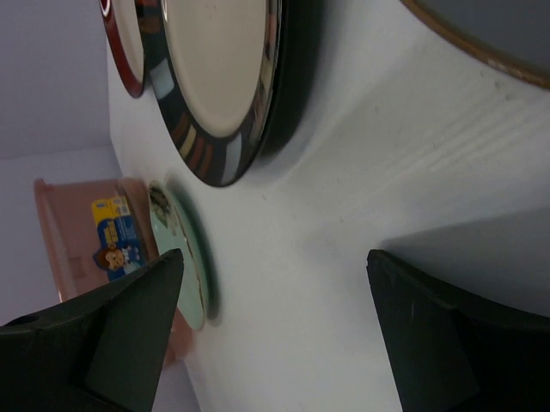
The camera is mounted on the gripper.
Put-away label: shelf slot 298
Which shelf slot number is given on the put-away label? The label gives shelf slot 298.
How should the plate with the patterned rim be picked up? Grip it gently by the rim
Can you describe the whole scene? Several plates rest on a pale, flat surface in dim light, seen at a tilted angle. A pinkish tub with a blue and yellow label stands to one side, next to a pale green item. Two dark gripper fingers reach in from the bottom of the view.
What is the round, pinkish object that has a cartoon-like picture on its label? A plastic tub
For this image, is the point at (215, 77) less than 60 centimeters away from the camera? Yes
